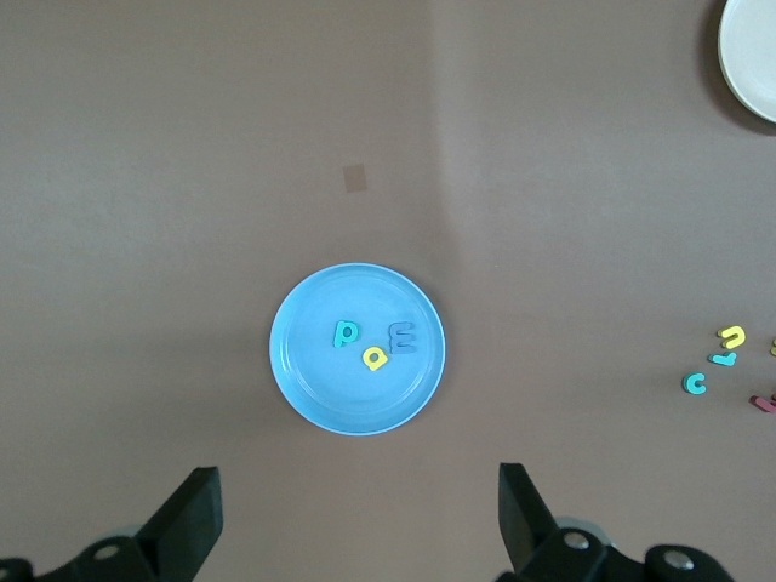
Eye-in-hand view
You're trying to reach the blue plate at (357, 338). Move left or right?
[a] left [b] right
a
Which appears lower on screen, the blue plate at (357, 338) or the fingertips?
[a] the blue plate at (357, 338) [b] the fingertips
b
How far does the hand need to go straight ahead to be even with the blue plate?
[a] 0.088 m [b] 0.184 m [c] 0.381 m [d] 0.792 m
c
